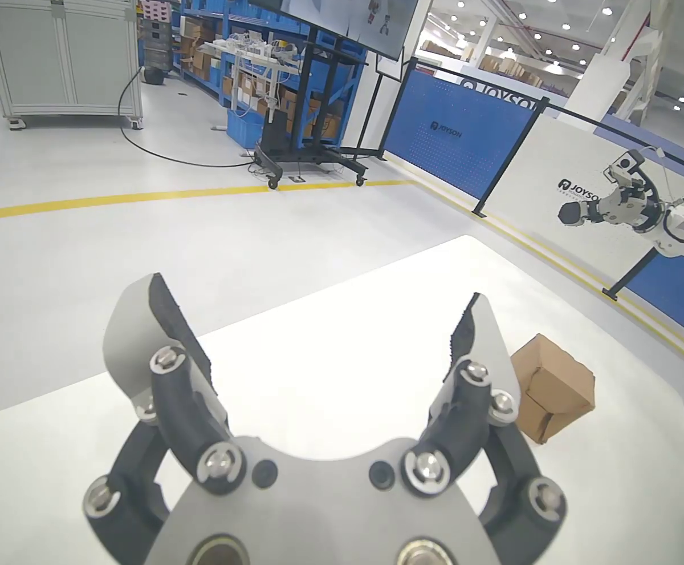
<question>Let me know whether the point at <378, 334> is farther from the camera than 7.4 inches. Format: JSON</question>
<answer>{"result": true}</answer>
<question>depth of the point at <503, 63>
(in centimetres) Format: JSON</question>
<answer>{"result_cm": 376}</answer>
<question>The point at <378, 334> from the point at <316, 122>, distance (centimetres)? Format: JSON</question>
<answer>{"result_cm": 270}</answer>
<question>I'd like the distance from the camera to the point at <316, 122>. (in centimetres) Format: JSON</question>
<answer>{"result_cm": 255}</answer>
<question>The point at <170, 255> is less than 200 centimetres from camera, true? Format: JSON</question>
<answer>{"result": true}</answer>
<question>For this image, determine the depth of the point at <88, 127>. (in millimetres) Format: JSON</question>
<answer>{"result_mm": 2041}</answer>
